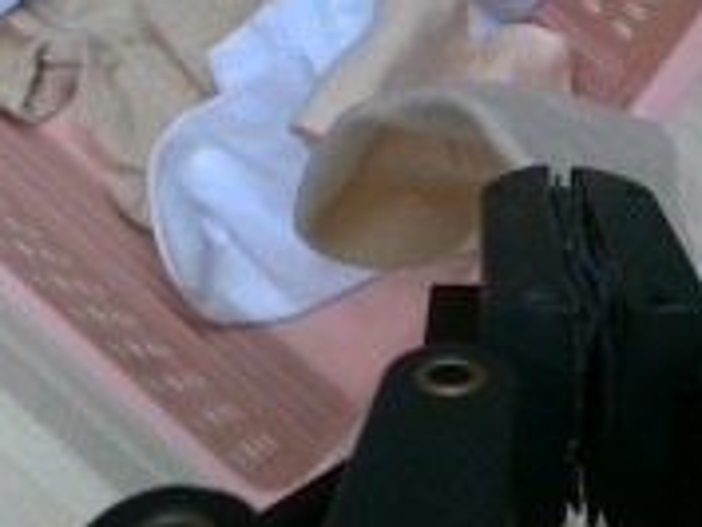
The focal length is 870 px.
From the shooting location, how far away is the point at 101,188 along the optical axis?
0.33 meters

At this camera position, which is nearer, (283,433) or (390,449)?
(390,449)

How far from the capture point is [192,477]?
1.023 feet

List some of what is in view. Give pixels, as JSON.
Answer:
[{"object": "beige sock", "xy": [438, 172]}]

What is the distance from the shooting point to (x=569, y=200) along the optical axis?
0.11 metres

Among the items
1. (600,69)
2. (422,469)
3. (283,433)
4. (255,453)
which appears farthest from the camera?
(600,69)

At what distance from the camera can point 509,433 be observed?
6.6 cm

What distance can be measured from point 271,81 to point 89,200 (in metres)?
0.09

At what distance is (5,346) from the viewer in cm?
32.1

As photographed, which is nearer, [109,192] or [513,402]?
[513,402]

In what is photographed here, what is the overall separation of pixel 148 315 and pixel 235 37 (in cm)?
10.1

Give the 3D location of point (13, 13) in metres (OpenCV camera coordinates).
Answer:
(-0.119, -0.090, 0.322)

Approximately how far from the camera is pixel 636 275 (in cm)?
7.9

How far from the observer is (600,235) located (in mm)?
88

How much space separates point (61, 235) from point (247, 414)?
0.305 feet

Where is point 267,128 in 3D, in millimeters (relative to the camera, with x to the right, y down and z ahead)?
(-27, -46, 294)

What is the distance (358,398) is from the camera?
313 mm

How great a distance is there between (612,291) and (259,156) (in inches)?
9.12
